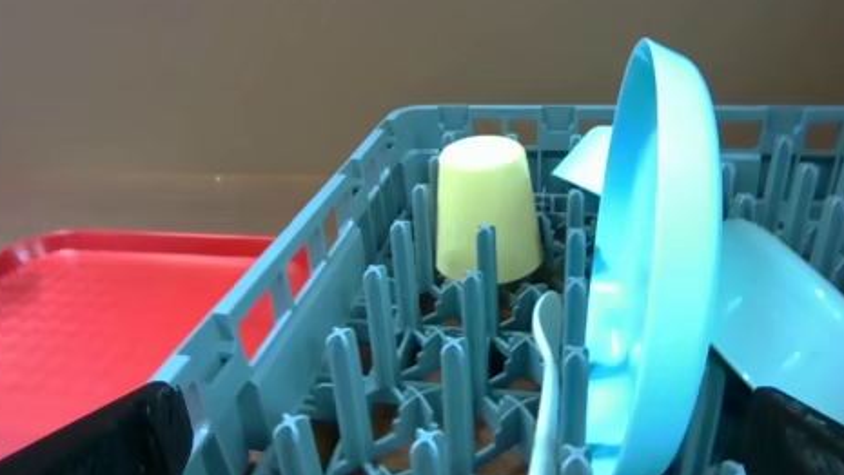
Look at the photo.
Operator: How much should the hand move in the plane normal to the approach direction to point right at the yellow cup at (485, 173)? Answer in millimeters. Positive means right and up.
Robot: (14, -70)
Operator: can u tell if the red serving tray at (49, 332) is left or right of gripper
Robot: left
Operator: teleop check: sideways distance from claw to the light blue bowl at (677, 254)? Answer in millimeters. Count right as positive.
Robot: 62
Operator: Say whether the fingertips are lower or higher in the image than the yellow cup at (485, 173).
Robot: lower
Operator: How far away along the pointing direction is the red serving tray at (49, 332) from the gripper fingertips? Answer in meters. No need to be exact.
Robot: 0.27
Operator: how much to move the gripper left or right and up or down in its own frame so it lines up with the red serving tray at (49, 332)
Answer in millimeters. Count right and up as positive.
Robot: (-300, -194)
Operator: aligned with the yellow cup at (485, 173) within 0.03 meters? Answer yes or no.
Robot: no
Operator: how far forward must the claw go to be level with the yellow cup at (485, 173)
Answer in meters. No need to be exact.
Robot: 0.27
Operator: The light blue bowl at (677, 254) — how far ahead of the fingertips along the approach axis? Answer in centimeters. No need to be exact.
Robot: 7
